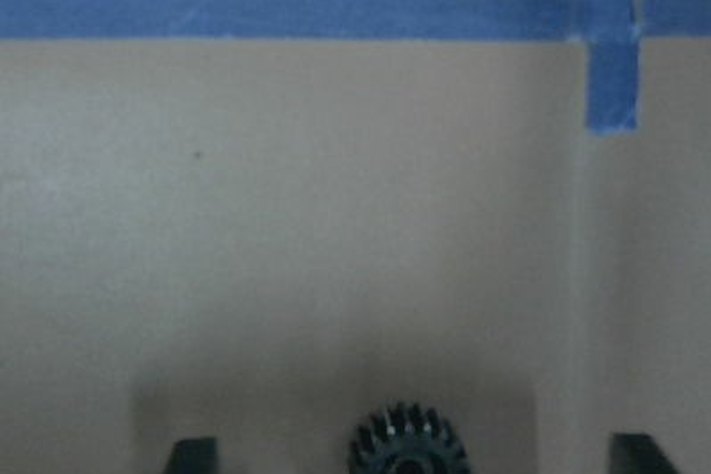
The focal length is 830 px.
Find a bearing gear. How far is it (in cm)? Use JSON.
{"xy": [407, 455], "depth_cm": 15.4}
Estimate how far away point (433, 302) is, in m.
0.156
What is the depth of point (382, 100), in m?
0.151
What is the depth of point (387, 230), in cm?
15.4
